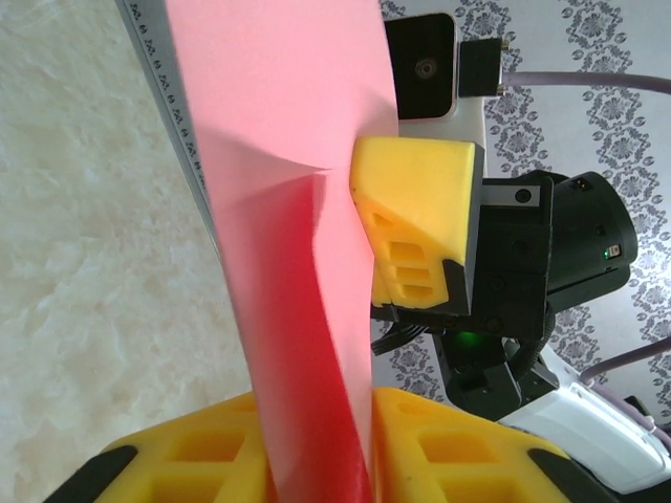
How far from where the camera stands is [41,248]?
0.337 m

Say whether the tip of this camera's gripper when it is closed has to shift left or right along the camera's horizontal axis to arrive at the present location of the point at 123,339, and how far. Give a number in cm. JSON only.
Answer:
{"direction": "left", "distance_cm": 19.7}

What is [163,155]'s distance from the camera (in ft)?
1.825

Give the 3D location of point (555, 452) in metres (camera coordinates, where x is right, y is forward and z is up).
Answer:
(0.035, 0.063, -0.030)

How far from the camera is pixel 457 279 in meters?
0.108

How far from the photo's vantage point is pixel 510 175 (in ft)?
2.050

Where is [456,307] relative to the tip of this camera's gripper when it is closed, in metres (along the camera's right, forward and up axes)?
(0.037, 0.029, 0.019)

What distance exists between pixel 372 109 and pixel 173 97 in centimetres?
63.8

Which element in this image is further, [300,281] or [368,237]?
[368,237]

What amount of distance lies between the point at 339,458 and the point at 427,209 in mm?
55

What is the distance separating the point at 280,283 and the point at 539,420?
0.337 metres

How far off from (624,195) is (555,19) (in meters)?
0.271

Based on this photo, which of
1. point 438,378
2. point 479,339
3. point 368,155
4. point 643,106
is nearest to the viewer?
point 368,155

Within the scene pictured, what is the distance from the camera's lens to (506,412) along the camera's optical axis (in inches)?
10.48

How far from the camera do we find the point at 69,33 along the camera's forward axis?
1.477ft

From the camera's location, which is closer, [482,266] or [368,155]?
[368,155]

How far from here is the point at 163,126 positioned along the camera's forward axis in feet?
1.902

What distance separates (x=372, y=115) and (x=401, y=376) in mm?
683

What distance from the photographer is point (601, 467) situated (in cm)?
34.4

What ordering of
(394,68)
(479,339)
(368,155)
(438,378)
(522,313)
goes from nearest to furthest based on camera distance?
(368,155)
(522,313)
(394,68)
(479,339)
(438,378)

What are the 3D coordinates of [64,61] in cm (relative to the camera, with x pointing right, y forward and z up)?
(-27.8, 43.0, 20.4)

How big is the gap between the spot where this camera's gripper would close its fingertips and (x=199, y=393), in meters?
0.429

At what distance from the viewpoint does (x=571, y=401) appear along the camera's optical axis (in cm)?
30.8

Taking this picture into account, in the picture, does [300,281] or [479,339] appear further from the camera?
[479,339]

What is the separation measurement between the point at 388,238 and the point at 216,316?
1.629 ft

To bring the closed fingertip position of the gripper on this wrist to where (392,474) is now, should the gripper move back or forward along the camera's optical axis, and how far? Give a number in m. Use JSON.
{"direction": "back", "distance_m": 0.032}

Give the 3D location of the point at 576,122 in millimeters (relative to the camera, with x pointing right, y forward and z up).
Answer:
(359, 593, 193)
